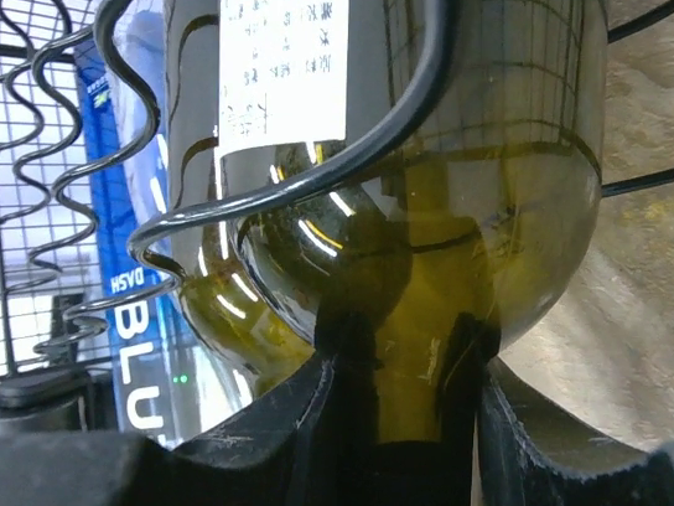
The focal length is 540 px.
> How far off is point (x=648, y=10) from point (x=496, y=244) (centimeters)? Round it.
about 10 cm
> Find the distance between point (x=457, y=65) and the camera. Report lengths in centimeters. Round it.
about 7 cm
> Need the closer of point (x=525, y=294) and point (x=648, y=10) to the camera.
point (x=525, y=294)
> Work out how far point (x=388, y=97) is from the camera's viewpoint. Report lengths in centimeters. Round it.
about 8 cm
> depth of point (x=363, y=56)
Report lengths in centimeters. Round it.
about 8 cm
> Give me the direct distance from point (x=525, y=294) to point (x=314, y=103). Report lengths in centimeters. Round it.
about 5 cm
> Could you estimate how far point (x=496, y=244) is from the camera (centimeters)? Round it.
about 8 cm
